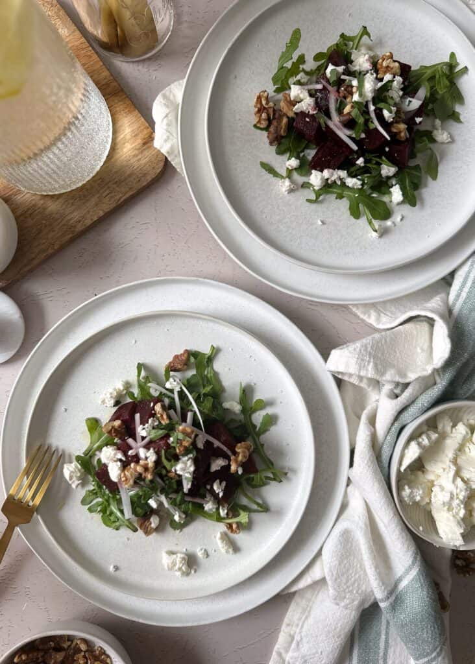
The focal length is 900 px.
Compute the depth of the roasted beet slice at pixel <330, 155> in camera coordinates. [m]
0.641 m

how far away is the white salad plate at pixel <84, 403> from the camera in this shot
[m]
0.674 m

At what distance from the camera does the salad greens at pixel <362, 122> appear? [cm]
63.0 cm

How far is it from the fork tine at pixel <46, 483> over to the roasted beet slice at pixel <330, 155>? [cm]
31.7 cm

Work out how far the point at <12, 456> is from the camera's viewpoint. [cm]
67.7 cm

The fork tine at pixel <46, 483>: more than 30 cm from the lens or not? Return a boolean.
True

